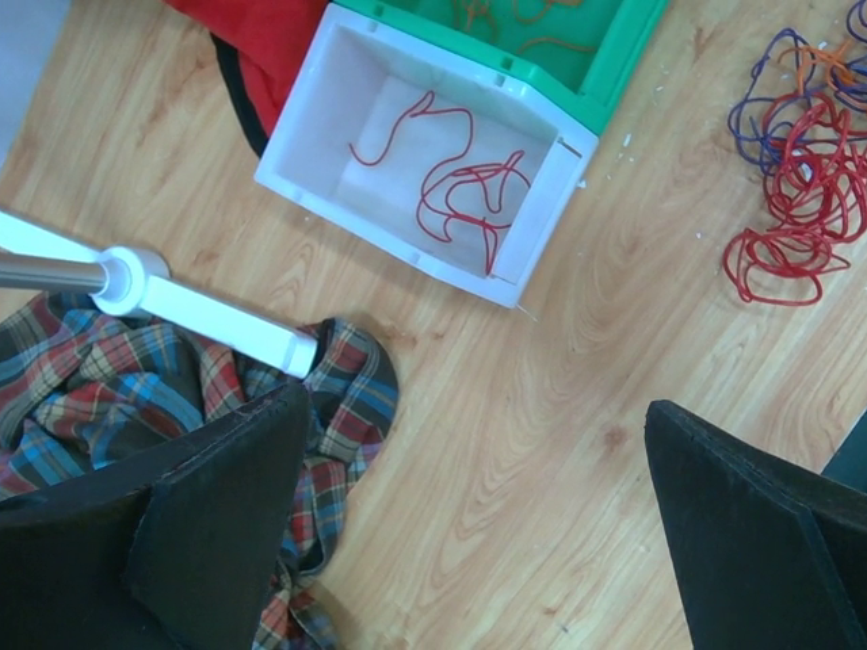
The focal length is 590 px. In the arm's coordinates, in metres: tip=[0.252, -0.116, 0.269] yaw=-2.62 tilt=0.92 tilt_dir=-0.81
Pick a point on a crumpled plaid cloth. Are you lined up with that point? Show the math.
Crumpled plaid cloth: pixel (56, 379)
Spot straight below the gripper: (590, 366)
Offset right in the picture ≈ -0.385 m
Offset up in the picture ≈ -0.021 m
Picture right, in the arm's axes = (cos(yaw), sin(yaw)) = (cos(-2.62), sin(-2.62)) = (-0.867, -0.498)
Picture up, in the arm's axes = (-sin(yaw), cos(yaw)) = (0.498, -0.867)
Move = offset right × picture right + offset up × picture up = -0.385 × (-0.867, -0.498) + (-0.021) × (0.498, -0.867) = (0.323, 0.210) m
New position = tip + move = (0.252, -0.116) + (0.323, 0.210) = (0.575, 0.094) m
Length of the move = √(0.323² + 0.210²) = 0.385 m
Lined up (within 0.02 m)? 0.385 ≥ 0.02, so no
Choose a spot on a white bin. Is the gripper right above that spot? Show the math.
White bin: pixel (306, 127)
Spot straight below the gripper: (590, 366)
Offset right in the picture ≈ -0.176 m
Offset up in the picture ≈ 0.152 m
Picture right, in the arm's axes = (cos(yaw), sin(yaw)) = (cos(-2.62), sin(-2.62)) = (-0.867, -0.498)
Picture up, in the arm's axes = (-sin(yaw), cos(yaw)) = (0.498, -0.867)
Move = offset right × picture right + offset up × picture up = -0.176 × (-0.867, -0.498) + 0.152 × (0.498, -0.867) = (0.228, -0.044) m
New position = tip + move = (0.252, -0.116) + (0.228, -0.044) = (0.480, -0.160) m
Length of the move = √(0.228² + (-0.044)²) = 0.232 m
Lined up (within 0.02 m)? 0.232 ≥ 0.02, so no
